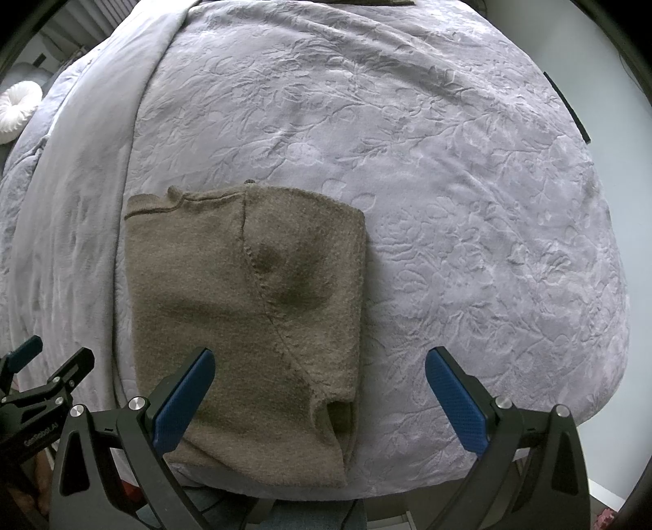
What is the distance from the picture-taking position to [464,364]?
0.209m

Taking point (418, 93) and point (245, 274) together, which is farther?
point (418, 93)

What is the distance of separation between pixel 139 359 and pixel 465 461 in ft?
1.189

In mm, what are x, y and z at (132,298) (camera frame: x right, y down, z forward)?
(-186, 20, 198)

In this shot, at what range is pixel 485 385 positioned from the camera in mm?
202

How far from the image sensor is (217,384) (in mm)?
186

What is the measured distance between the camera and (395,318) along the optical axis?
219mm

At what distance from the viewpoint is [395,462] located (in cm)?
19.7

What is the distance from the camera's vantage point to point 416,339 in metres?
0.215

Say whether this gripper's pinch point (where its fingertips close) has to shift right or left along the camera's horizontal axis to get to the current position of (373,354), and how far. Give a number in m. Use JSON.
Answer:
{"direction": "right", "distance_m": 0.047}

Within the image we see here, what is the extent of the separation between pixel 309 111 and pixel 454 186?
18.5 centimetres

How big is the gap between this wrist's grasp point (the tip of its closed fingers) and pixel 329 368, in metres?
0.068

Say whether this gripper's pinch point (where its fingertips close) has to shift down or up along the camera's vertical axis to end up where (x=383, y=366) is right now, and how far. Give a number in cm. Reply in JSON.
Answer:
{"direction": "down", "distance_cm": 4.3}

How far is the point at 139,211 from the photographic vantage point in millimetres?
225

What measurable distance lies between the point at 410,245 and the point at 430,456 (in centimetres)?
22.1

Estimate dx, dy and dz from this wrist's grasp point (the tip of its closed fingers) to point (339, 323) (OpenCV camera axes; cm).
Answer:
(1.4, -0.2, 6.7)

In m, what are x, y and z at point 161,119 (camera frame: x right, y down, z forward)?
(-0.243, -0.244, 0.268)

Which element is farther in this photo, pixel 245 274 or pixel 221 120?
pixel 221 120

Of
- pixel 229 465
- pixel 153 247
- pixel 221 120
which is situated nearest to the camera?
pixel 229 465

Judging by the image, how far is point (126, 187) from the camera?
0.249 meters

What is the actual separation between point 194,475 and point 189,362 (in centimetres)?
24.5

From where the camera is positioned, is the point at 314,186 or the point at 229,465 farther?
the point at 314,186

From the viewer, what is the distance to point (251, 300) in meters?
0.198

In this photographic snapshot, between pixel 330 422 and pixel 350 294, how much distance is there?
114 mm

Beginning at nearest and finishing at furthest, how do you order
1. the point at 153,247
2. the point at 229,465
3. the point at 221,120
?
the point at 229,465, the point at 153,247, the point at 221,120

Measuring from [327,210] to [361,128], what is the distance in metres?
0.120

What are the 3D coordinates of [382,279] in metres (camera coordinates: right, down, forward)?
(0.057, 0.000, 0.226)
